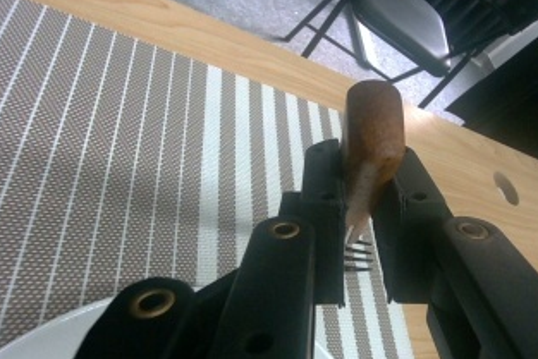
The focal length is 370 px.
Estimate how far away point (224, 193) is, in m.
0.232
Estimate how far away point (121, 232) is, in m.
0.185
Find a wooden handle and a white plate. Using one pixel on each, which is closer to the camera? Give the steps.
Wooden handle: at (373, 139), depth ≈ 8.0 cm
White plate: at (47, 346), depth ≈ 13.4 cm
Depths: 8.0 < 13.4
Answer: wooden handle
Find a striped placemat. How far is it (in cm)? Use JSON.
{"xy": [129, 150], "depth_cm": 21.0}
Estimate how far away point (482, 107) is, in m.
1.546
